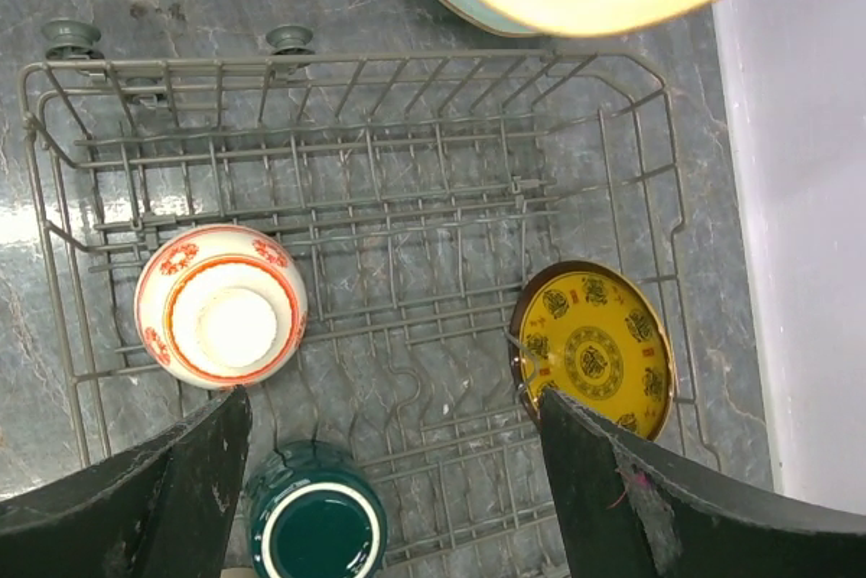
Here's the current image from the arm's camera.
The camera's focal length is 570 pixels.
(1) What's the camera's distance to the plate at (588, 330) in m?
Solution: The plate at (588, 330) sits about 0.419 meters away.
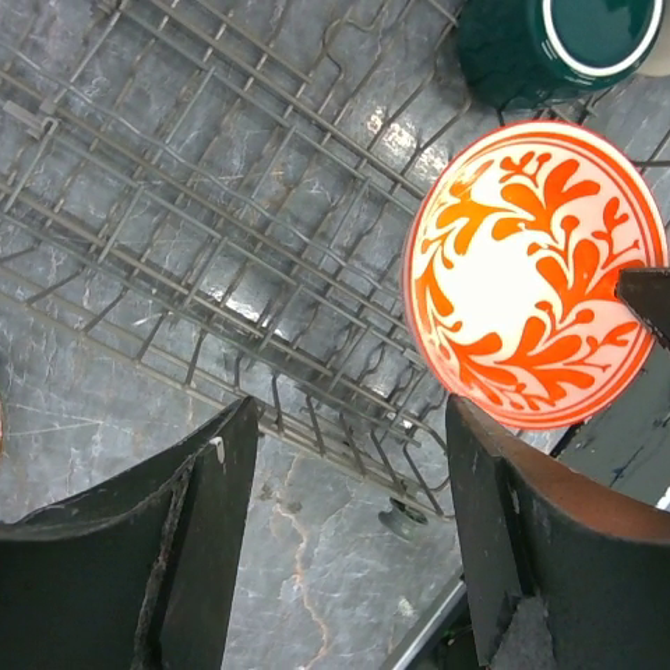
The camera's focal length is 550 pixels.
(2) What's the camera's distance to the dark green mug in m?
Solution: The dark green mug sits about 0.286 meters away.
